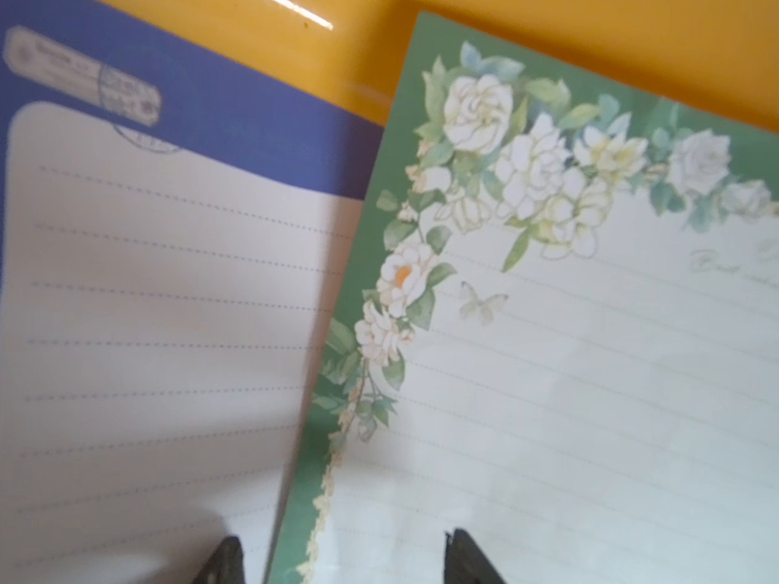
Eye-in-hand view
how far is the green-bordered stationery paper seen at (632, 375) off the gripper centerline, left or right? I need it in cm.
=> 7.1cm to the right
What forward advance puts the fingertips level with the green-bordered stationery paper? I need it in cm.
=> 2.3cm
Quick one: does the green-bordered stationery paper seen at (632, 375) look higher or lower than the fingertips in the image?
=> higher
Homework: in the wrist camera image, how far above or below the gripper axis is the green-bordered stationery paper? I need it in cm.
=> 3.0cm up
